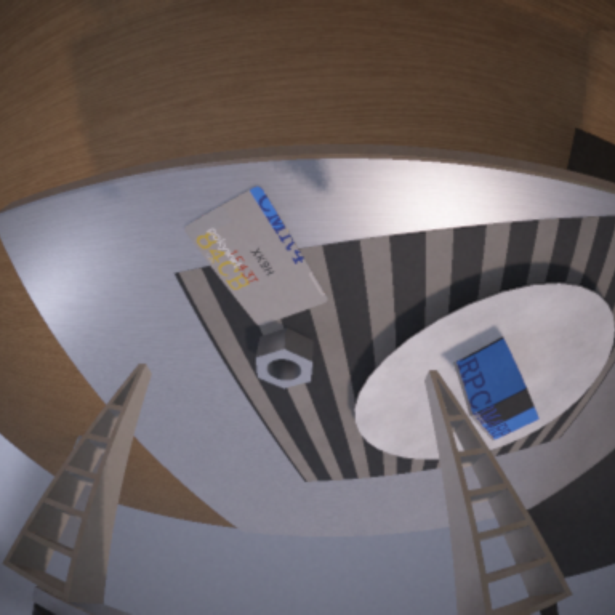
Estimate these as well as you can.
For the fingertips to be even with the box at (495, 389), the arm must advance 3.9 centimeters.
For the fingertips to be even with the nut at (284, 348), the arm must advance 6.8 centimeters.
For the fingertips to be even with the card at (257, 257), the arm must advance 8.9 centimeters.
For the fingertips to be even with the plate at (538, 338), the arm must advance 7.9 centimeters.
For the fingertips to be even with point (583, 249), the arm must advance 8.5 centimeters.
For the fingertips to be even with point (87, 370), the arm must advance 9.2 centimeters.
